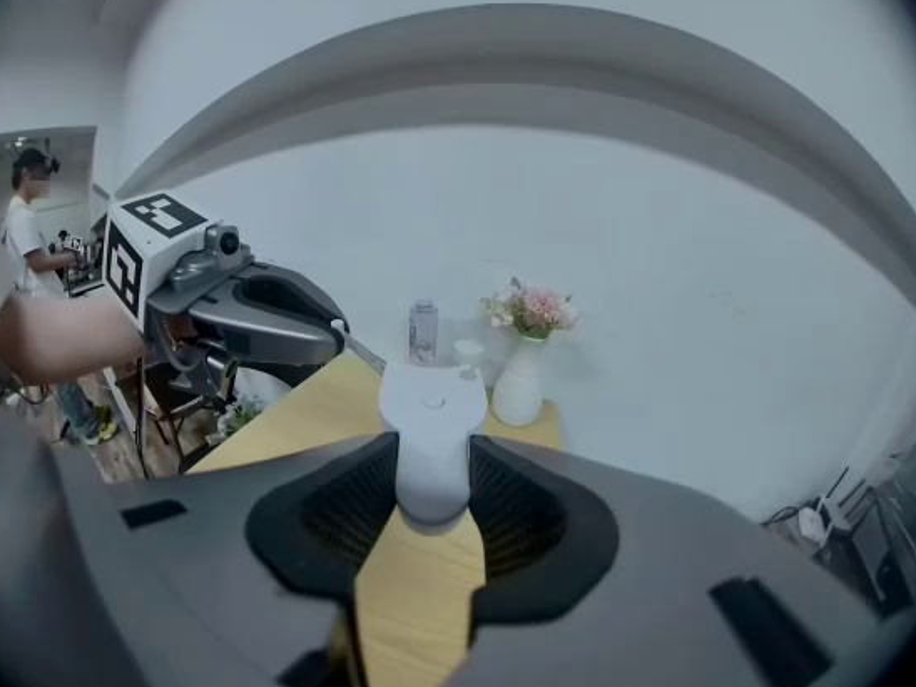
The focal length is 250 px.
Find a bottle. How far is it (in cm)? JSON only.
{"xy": [425, 313], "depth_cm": 51.3}
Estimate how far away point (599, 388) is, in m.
0.523
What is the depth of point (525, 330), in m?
0.432
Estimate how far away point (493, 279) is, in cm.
53.3
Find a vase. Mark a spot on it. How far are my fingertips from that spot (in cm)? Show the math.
Where the fingertips would meet: at (422, 435), depth ≈ 10.7 cm
Vase: at (517, 393), depth ≈ 46.5 cm
Forward = object depth - fingertip depth = 46.5 - 10.7 = 35.8 cm
Right of the fingertips ≈ 16.1 cm
Down from the fingertips ≈ 9.6 cm
Straight-line distance = √(forward² + right² + down²) = √(35.8² + 16.1² + 9.6²) = 40.4 cm
